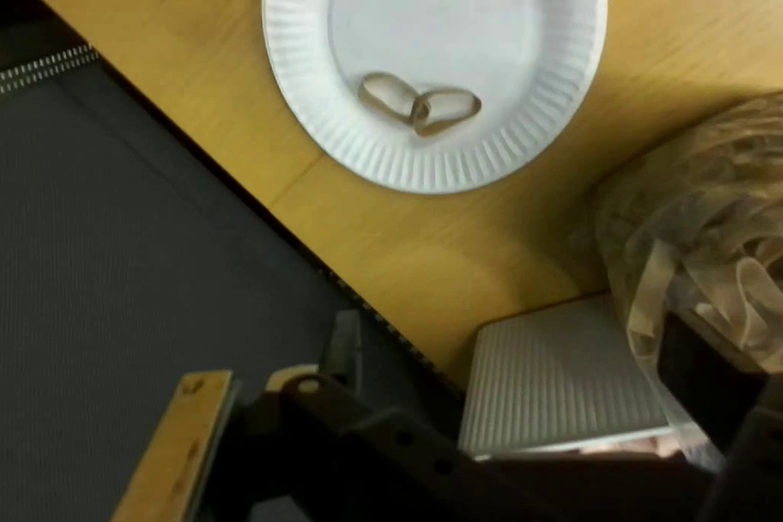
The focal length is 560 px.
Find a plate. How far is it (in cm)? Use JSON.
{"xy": [434, 39], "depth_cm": 37.9}
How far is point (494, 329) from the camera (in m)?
0.494
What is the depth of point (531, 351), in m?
0.442
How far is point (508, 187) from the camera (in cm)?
43.0
